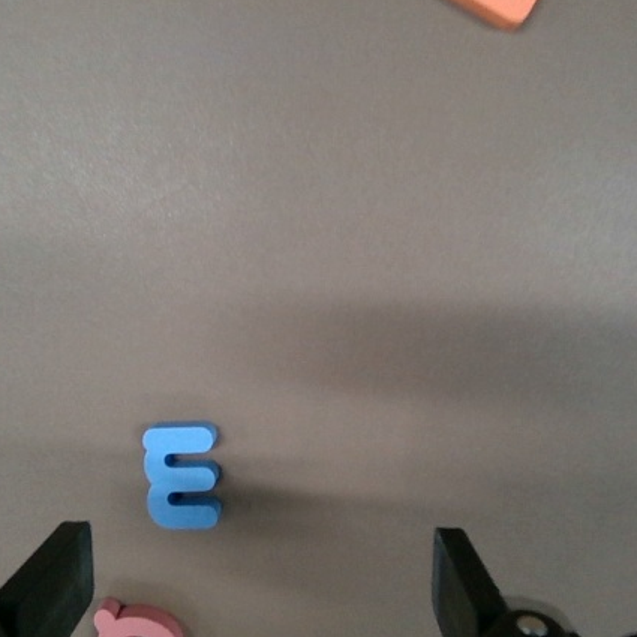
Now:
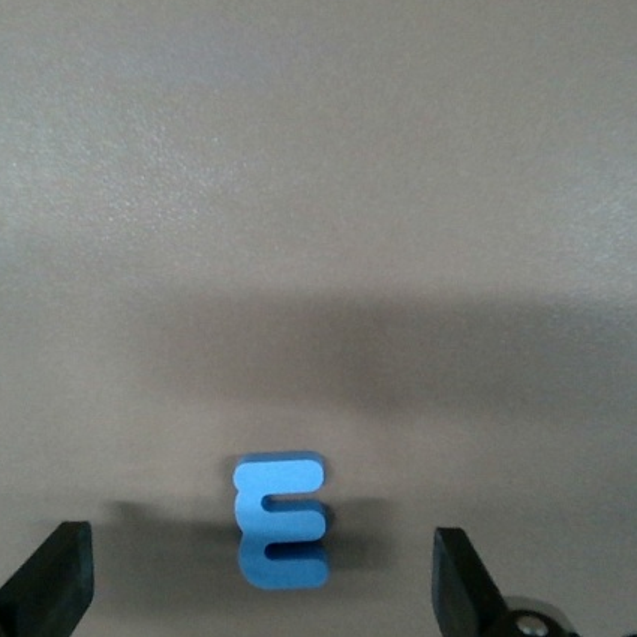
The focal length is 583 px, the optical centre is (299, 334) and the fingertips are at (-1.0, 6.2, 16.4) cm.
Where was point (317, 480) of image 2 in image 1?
[209, 443]
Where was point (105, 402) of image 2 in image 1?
[46, 379]
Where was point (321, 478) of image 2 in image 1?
[212, 442]
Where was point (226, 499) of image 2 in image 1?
[137, 456]
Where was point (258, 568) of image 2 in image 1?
[163, 511]
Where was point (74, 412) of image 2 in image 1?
[21, 388]
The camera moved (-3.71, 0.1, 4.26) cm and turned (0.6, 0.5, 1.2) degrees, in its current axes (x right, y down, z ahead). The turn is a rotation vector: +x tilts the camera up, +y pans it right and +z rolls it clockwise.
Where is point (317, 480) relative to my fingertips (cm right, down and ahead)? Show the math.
Match in image 1: (209, 443)
Lens distortion: small
Without the rotation = (209, 443) rotated by (-0.6, -0.5, -1.2) degrees = (206, 451)
Parallax in x = 206 - 317 = -111 px
Pixels from centre = 206 - 299 = -93 px
Depth = (focal length * move right - pixels from centre * move ahead) / parallax = (583 * (-3.71) - (-93) * 4.26) / (-111) = (-2162.93 - (-396.18)) / (-111) = -1766.75 / (-111) = 15.9 cm
Right of the camera = (x - centre x) * depth / focal length = (317 - 299) * 15.9 / 583 = 0.5 cm
Down from the camera = (y - centre y) * depth / focal length = (480 - 334) * 15.9 / 583 = 4.0 cm
From the fingertips = (right, down, depth) - fingertips = (0.5, 4.0, 15.9) - (-1.0, 6.2, 16.4) = (1.5, -2.2, -0.5) cm
Between the fingers? no
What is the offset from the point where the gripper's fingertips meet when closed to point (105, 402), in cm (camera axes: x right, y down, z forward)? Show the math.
Match in image 1: (46, 379)
Lens distortion: small
Without the rotation = (46, 379) rotated by (-0.6, -0.5, -1.2) degrees = (41, 391)
Parallax in x = 41 - 105 = -64 px
Pixels from centre = 41 - 299 = -258 px
Depth = (focal length * move right - pixels from centre * move ahead) / parallax = (583 * (-3.71) - (-258) * 4.26) / (-64) = (-2162.93 - (-1099.08)) / (-64) = -1063.85 / (-64) = 16.6 cm
Right of the camera = (x - centre x) * depth / focal length = (105 - 299) * 16.6 / 583 = -5.5 cm
Down from the camera = (y - centre y) * depth / focal length = (402 - 334) * 16.6 / 583 = 1.9 cm
From the fingertips = (right, down, depth) - fingertips = (-5.5, 1.9, 16.6) - (-1.0, 6.2, 16.4) = (-4.5, -4.3, 0.2) cm
Between the fingers? no
